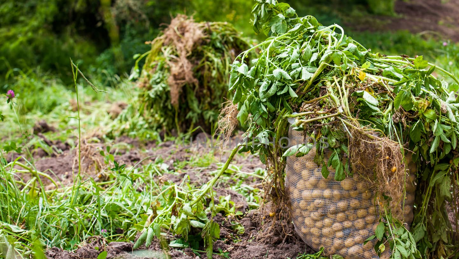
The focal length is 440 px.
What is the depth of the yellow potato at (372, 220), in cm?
209.4
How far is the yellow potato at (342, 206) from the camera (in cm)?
208.0
